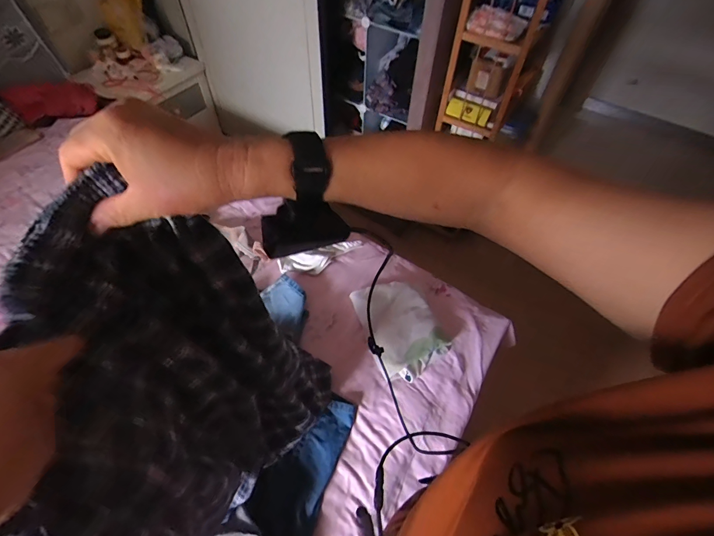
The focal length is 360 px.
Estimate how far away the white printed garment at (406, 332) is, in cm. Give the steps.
Endpoints: (360, 289), (411, 382)
Physical size ~ 27.4 cm
Size in the image = sqrt((411 - 360)**2 + (382 - 289)**2) = 106 px
Depth = focal length * physical size / size in the image = 360 * 27.4 / 106 = 93.1 cm
